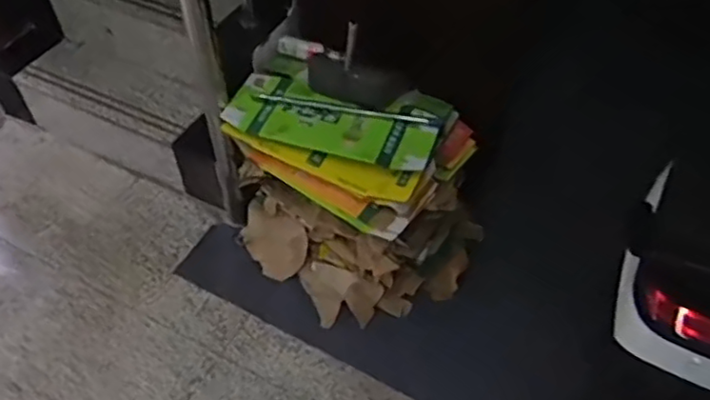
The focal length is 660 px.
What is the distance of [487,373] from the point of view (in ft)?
5.982

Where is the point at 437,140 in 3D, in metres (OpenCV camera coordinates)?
(0.208, -0.150, 1.667)

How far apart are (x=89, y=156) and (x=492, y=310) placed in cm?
145.4

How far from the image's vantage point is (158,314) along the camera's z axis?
179.6cm

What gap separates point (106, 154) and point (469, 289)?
4.083ft

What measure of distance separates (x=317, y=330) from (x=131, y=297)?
0.527 m

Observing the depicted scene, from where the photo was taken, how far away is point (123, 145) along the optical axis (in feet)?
6.797

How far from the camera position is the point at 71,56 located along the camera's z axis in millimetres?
2167

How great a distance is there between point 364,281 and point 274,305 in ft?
0.843

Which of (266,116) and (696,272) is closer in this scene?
(696,272)

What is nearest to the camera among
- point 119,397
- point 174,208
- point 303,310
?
point 119,397

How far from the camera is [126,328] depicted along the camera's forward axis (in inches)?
69.36

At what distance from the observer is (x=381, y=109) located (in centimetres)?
168.1

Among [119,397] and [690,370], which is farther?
[119,397]

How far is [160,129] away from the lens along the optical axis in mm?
2000

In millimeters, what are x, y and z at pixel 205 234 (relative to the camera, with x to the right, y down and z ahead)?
(-451, 104, 1984)

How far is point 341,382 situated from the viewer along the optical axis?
1.690 meters

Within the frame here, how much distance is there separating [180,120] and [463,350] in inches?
42.32

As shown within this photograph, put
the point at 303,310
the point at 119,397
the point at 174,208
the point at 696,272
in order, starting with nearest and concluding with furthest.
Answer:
1. the point at 696,272
2. the point at 119,397
3. the point at 303,310
4. the point at 174,208

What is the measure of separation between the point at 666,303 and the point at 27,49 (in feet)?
6.808

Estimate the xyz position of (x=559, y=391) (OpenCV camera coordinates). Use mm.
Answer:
(557, 523, 1798)

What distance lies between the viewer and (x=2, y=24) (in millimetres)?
2144

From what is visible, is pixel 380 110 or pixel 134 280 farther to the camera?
pixel 134 280
